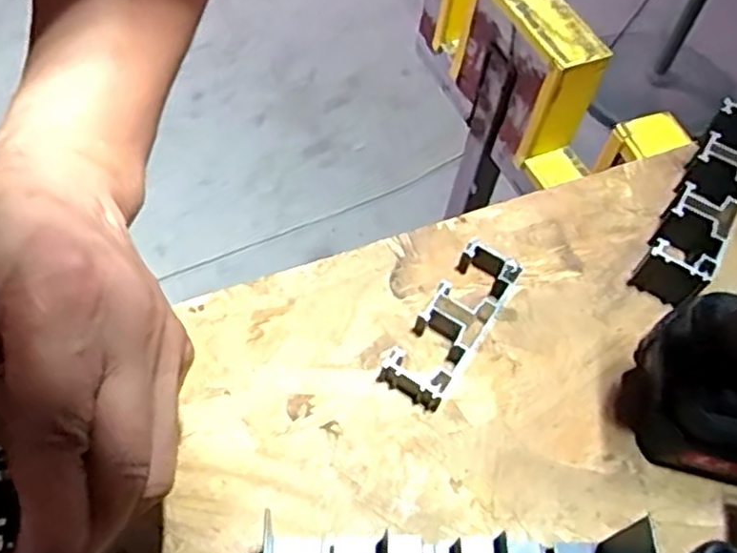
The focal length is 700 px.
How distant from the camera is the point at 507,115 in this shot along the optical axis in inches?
22.94

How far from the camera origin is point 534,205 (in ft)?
1.34

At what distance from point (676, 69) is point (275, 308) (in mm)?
1868

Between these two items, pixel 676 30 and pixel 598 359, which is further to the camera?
pixel 676 30

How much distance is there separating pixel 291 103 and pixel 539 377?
161.2 cm

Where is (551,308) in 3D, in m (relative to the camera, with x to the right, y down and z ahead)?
(0.097, 0.017, 0.373)

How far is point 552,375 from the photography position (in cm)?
35.0

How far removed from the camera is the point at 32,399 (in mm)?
193

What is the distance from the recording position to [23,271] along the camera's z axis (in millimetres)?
194

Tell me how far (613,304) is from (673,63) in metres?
1.78

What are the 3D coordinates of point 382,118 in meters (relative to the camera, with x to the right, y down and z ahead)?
(0.034, -0.372, 1.649)

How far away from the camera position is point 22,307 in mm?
193

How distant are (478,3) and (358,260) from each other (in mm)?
305

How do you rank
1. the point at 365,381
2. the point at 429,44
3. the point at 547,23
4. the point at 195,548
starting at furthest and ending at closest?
the point at 429,44, the point at 547,23, the point at 365,381, the point at 195,548

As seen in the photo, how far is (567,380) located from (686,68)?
181.2 centimetres

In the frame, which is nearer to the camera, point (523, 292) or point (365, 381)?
point (365, 381)

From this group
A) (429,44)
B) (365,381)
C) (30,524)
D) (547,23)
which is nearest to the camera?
(30,524)

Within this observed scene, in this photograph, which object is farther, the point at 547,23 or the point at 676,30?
the point at 676,30

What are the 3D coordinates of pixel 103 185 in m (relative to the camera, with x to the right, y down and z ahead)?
(-0.099, -0.034, 0.259)

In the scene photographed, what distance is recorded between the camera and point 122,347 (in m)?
0.21

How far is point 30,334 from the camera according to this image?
19.3cm

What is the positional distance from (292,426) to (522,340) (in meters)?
0.12

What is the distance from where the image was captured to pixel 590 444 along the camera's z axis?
0.33m
